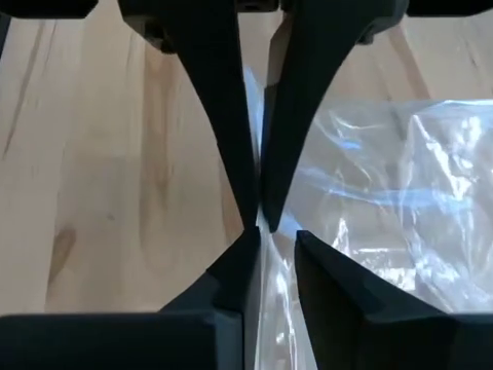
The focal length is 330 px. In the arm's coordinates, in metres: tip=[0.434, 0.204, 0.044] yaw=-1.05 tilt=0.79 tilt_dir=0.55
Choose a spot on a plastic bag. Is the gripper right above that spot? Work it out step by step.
Plastic bag: at (428, 191)
Spot straight below the gripper: (273, 272)
Error right in the picture ≈ 0.084 m
Error up in the picture ≈ 0.042 m
Picture right, in the arm's axes = (cos(yaw), sin(yaw)) = (cos(-1.05), sin(-1.05)) = (0.498, -0.867)
Picture up, in the arm's axes = (-sin(yaw), cos(yaw)) = (0.867, 0.498)
Move = error right × picture right + error up × picture up = 0.084 × (0.498, -0.867) + 0.042 × (0.867, 0.498) = (0.078, -0.052) m
Goal = tip + move = (0.434, 0.204) + (0.078, -0.052) = (0.512, 0.152) m
Length of the move = √(0.078² + (-0.052)²) = 0.094 m
Lined up (within 0.02 m)? 0.094 ≥ 0.02, so no
